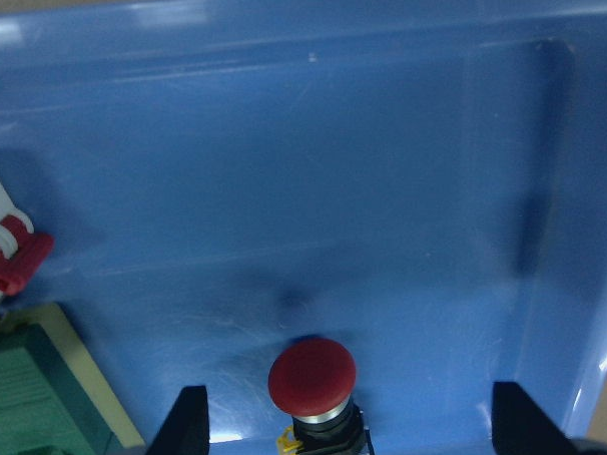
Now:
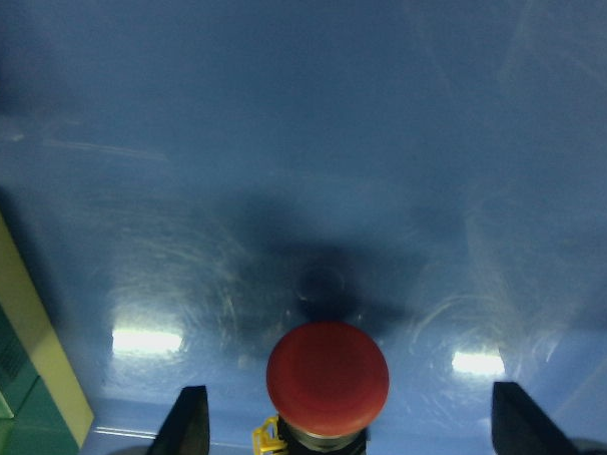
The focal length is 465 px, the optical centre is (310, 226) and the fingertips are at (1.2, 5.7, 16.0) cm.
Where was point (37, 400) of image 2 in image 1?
out of view
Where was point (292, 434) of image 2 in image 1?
[302, 430]
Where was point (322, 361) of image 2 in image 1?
[304, 367]
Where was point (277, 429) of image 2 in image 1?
[294, 433]
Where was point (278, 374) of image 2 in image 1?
[276, 384]
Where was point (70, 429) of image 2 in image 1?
out of view
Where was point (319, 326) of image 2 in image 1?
[300, 345]
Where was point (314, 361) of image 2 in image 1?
[298, 368]
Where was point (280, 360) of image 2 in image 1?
[276, 374]
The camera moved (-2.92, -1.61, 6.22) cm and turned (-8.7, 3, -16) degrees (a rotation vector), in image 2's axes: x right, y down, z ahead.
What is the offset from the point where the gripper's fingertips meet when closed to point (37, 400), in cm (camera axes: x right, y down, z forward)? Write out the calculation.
Same point in image 1: out of view, so can't triangulate
Estimated depth: about 15.5 cm
Right of the camera = (x - centre x) * depth / focal length = (37 - 310) * 15.5 / 465 = -9.1 cm
Down from the camera = (y - centre y) * depth / focal length = (400 - 226) * 15.5 / 465 = 5.8 cm
Offset = (right, down, depth) - fingertips = (-9.1, 5.8, 15.5) - (1.2, 5.7, 16.0) = (-10.3, 0.1, -0.5) cm
Would closing now pinch that exact spot? no
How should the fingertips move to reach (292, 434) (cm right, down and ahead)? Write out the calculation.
Same point in image 1: (302, 430)
Lens distortion: small
Corrected for the turn = (302, 430) rotated by (8.7, -3, 16) degrees = (235, 339)
Shift in y = 339 - 434 = -95 px
Pixels from centre = 339 - 226 = 113 px
Depth = (focal length * move down - pixels from centre * move ahead) / shift = (465 * (-1.61) - 113 * 6.22) / (-95) = (-748.65 - 702.86) / (-95) = -1451.51 / (-95) = 15.3 cm
Right of the camera = (x - centre x) * depth / focal length = (292 - 310) * 15.3 / 465 = -0.6 cm
Down from the camera = (y - centre y) * depth / focal length = (434 - 226) * 15.3 / 465 = 6.8 cm
Offset = (right, down, depth) - fingertips = (-0.6, 6.8, 15.3) - (1.2, 5.7, 16.0) = (-1.8, 1.1, -0.7) cm
Would closing now pinch that exact spot? yes
